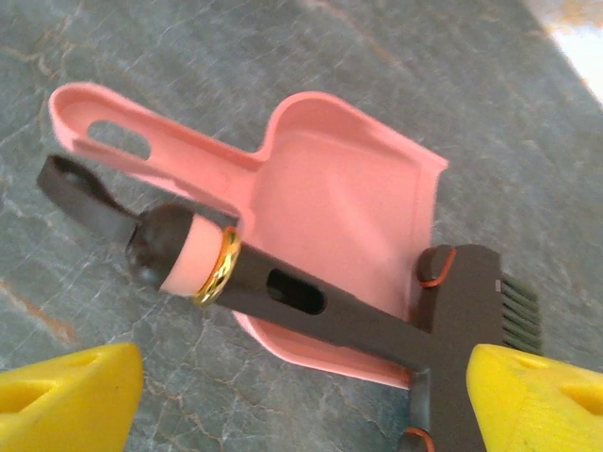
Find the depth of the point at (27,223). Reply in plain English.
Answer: I'd estimate 154mm.
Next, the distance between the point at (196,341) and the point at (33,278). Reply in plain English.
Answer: About 71mm.
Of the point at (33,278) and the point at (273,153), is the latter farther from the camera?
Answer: yes
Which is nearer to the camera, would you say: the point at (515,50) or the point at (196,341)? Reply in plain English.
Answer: Closer: the point at (196,341)
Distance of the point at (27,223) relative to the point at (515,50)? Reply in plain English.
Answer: The distance is about 422mm.
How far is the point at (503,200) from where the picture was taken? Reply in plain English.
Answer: About 281mm from the camera.
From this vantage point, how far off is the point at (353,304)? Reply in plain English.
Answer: That's 159mm.
